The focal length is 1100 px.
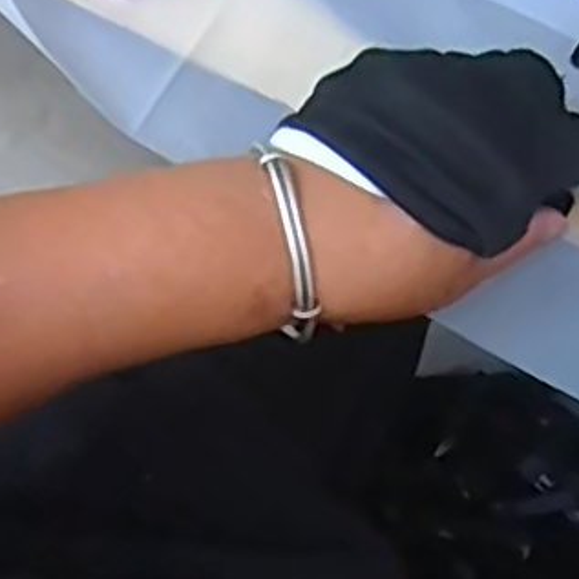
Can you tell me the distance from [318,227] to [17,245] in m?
0.089

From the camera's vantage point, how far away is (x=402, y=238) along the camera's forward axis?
340 millimetres

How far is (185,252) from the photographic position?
32.9cm

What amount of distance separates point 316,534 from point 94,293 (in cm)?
15.4

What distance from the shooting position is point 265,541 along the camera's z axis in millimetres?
403

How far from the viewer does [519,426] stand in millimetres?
752

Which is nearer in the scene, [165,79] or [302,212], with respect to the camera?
[302,212]

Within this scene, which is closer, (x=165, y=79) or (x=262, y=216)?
(x=262, y=216)

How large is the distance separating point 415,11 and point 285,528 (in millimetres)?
207

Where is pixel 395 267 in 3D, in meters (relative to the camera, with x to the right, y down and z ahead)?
(0.033, -0.007, 0.343)

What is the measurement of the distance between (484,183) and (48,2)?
0.206 metres

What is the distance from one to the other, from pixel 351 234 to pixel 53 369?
0.099 meters

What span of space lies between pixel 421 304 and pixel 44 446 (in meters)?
0.158

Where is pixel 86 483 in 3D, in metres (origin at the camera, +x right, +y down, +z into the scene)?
(-0.076, 0.072, 0.407)

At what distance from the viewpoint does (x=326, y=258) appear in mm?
337

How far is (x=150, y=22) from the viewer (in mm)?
439

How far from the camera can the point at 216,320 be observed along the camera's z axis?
33.3cm

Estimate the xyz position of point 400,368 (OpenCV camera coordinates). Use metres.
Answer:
(0.053, 0.037, 0.514)

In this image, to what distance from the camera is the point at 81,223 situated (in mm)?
326

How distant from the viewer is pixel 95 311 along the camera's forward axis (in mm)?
324
